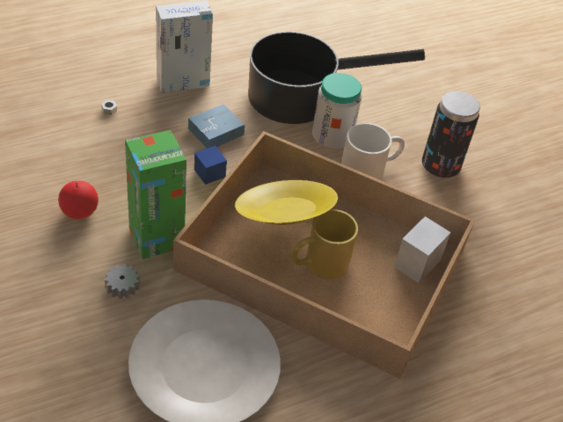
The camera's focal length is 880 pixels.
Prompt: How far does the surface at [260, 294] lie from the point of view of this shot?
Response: 4.4 ft

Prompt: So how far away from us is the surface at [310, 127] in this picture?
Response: 5.5 ft

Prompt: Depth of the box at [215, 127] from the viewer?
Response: 5.3 ft

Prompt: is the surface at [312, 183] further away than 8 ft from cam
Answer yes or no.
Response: no

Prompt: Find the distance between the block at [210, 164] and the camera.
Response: 5.0 ft

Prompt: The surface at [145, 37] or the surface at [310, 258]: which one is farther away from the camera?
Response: the surface at [145, 37]

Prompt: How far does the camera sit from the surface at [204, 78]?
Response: 5.7 ft

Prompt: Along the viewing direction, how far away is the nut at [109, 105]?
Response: 5.5 ft

